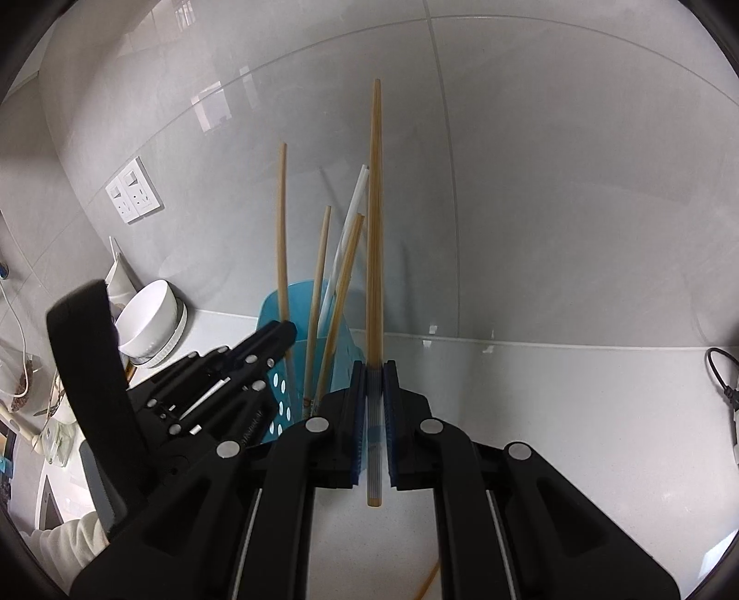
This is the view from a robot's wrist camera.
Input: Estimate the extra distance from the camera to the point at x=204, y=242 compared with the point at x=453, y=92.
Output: approx. 19.7 cm
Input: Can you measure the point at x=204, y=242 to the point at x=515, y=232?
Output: approx. 38.8 cm
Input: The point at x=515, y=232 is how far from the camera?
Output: approx. 21.9 cm
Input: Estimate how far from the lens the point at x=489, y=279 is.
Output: approx. 26.5 cm
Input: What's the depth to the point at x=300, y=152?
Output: approx. 21.7 cm
